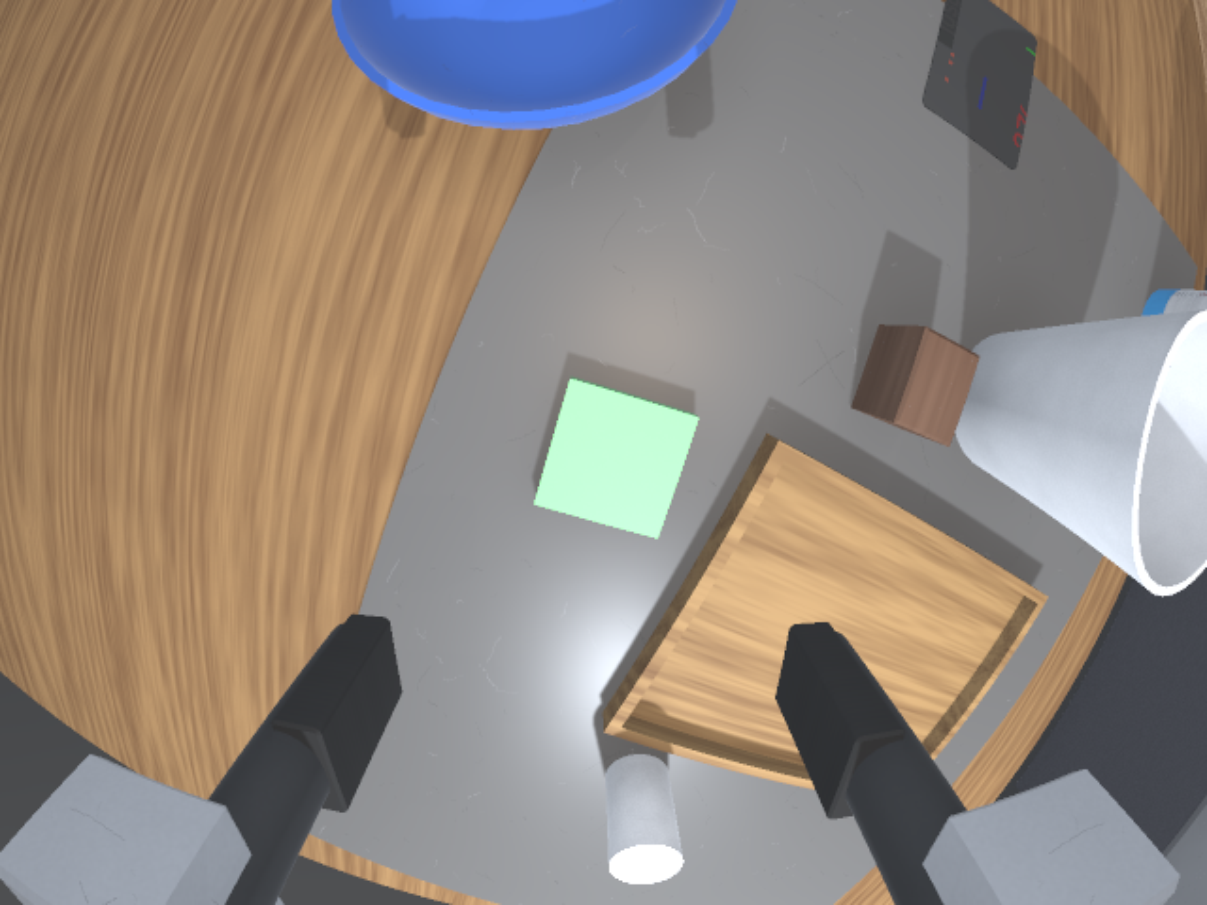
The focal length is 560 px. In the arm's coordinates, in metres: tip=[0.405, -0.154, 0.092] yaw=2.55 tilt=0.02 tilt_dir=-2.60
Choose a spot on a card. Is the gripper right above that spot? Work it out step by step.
Card: at (983, 76)
Spot straight below the gripper: (589, 488)
Gap right in the picture ≈ 0.167 m
Gap up in the picture ≈ 0.181 m
Picture right, in the arm's axes = (cos(yaw), sin(yaw)) = (cos(2.55), sin(2.55)) = (-0.830, 0.558)
Picture up, in the arm's axes = (-sin(yaw), cos(yaw)) = (-0.558, -0.830)
Move = gap right * picture right + gap up * picture up = 0.167 * (-0.830, 0.558) + 0.181 * (-0.558, -0.830) = (-0.240, -0.057) m
Goal = tip + move = (0.405, -0.154) + (-0.240, -0.057) = (0.165, -0.211) m
Length of the move = sqrt((-0.240)^2 + (-0.057)^2) = 0.247 m
Lined up (within 0.02 m)? 0.247 >= 0.02, so no
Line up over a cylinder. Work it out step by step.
Cylinder: at (642, 821)
Spot straight below the gripper: (589, 488)
Gap right in the picture ≈ 0.022 m
Gap up in the picture ≈ -0.130 m
Picture right, in the arm's axes = (cos(yaw), sin(yaw)) = (cos(2.55), sin(2.55)) = (-0.830, 0.558)
Picture up, in the arm's axes = (-sin(yaw), cos(yaw)) = (-0.558, -0.830)
Move = gap right * picture right + gap up * picture up = 0.022 * (-0.830, 0.558) + (-0.130) * (-0.558, -0.830) = (0.054, 0.120) m
Goal = tip + move = (0.405, -0.154) + (0.054, 0.120) = (0.459, -0.034) m
Length of the move = sqrt(0.054^2 + 0.120^2) = 0.132 m
Lined up already (within 0.02 m)? 0.132 >= 0.02, so no
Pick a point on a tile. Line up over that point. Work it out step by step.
Tile: at (615, 457)
Spot straight below the gripper: (589, 488)
Gap right in the picture ≈ 0.009 m
Gap up in the picture ≈ 0.011 m
Picture right, in the arm's axes = (cos(yaw), sin(yaw)) = (cos(2.55), sin(2.55)) = (-0.830, 0.558)
Picture up, in the arm's axes = (-sin(yaw), cos(yaw)) = (-0.558, -0.830)
Move = gap right * picture right + gap up * picture up = 0.009 * (-0.830, 0.558) + 0.011 * (-0.558, -0.830) = (-0.014, -0.004) m
Goal = tip + move = (0.405, -0.154) + (-0.014, -0.004) = (0.391, -0.158) m
Length of the move = sqrt((-0.014)^2 + (-0.004)^2) = 0.015 m
Lined up already (within 0.02 m)? 0.015 < 0.02, so yes
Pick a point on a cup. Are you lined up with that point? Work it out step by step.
Cup: at (1092, 434)
Spot straight below the gripper: (589, 488)
Gap right in the picture ≈ 0.135 m
Gap up in the picture ≈ 0.037 m
Picture right, in the arm's axes = (cos(yaw), sin(yaw)) = (cos(2.55), sin(2.55)) = (-0.830, 0.558)
Picture up, in the arm's axes = (-sin(yaw), cos(yaw)) = (-0.558, -0.830)
Move = gap right * picture right + gap up * picture up = 0.135 * (-0.830, 0.558) + 0.037 * (-0.558, -0.830) = (-0.133, 0.045) m
Goal = tip + move = (0.405, -0.154) + (-0.133, 0.045) = (0.272, -0.109) m
Length of the move = sqrt((-0.133)^2 + 0.045^2) = 0.140 m
Lined up (within 0.02 m)? 0.140 >= 0.02, so no
